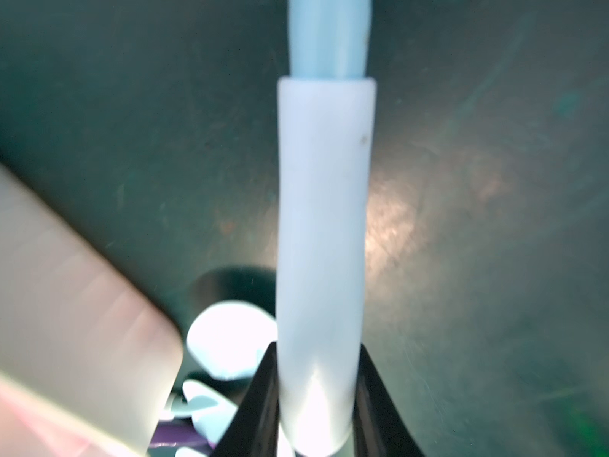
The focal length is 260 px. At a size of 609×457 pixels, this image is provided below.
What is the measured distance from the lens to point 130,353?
133 millimetres

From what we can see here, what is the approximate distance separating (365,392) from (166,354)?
13.0cm

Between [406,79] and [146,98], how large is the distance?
10.1cm

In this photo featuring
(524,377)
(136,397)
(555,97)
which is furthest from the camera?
(524,377)

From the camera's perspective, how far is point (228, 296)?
0.158 m

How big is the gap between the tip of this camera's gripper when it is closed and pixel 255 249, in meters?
0.060

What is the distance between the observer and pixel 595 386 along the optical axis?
163 mm

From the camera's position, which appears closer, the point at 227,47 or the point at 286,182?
the point at 286,182

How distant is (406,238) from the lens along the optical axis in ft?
0.400

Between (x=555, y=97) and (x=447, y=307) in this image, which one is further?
(x=447, y=307)

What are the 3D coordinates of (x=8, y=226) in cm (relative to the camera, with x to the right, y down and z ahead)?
(-12.2, -0.1, 10.6)

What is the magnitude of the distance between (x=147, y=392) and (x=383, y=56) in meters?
0.179

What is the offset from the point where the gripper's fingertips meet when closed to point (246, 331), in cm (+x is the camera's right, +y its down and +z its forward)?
(-3.7, 1.2, 6.2)

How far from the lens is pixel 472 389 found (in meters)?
0.180

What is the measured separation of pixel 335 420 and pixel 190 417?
233 millimetres

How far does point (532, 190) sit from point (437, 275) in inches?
2.06

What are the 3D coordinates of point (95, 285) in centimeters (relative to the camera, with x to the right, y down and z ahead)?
(-10.4, 2.6, 12.9)

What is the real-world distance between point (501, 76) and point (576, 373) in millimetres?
179

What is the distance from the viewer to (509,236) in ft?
0.378

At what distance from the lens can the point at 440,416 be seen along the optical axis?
20.3cm

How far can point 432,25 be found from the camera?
79mm

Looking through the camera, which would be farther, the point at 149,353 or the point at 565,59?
the point at 149,353

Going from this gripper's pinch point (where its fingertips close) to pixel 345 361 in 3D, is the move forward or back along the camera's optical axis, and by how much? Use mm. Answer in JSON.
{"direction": "back", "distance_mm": 25}

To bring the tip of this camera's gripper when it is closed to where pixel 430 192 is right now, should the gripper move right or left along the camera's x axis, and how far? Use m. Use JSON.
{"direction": "right", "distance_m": 0.053}

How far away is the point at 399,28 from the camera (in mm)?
80

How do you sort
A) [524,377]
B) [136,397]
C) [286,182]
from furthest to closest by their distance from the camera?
[524,377], [136,397], [286,182]

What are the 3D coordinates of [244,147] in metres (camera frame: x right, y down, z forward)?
(-0.026, -0.032, 0.108)
